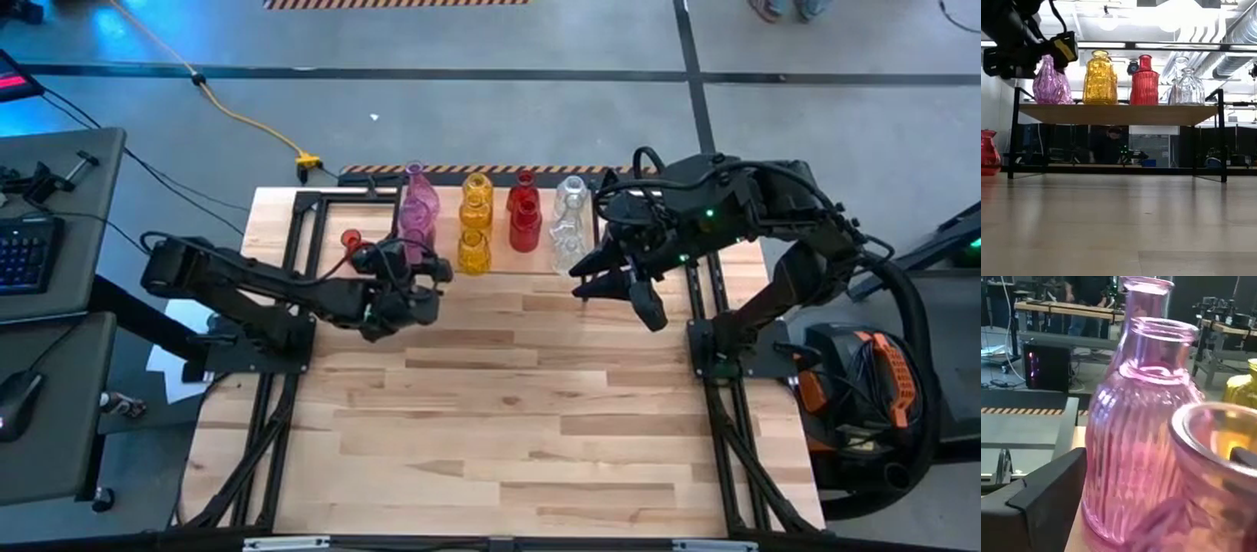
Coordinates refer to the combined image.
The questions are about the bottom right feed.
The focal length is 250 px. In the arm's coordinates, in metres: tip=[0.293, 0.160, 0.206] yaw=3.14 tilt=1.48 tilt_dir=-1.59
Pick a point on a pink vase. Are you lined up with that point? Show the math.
Pink vase: pixel (1228, 483)
Where the gripper would land, going straight down: (1161, 459)
Offset right in the picture: about 0.008 m
Offset up in the picture: about -0.043 m
Picture right, in the arm's axes = (cos(yaw), sin(yaw)) = (cos(3.14), sin(3.14)) = (-1.000, 0.002)
Picture up, in the arm's axes = (-sin(yaw), cos(yaw)) = (-0.002, -1.000)
Move = offset right * picture right + offset up * picture up = 0.008 * (-1.000, 0.002) + (-0.043) * (-0.002, -1.000) = (-0.008, 0.043) m
Goal = tip + move = (0.293, 0.160) + (-0.008, 0.043) = (0.285, 0.203) m
Length of the move = sqrt((-0.008)^2 + 0.043^2) = 0.044 m
Lined up (within 0.02 m)? 0.044 >= 0.02, so no
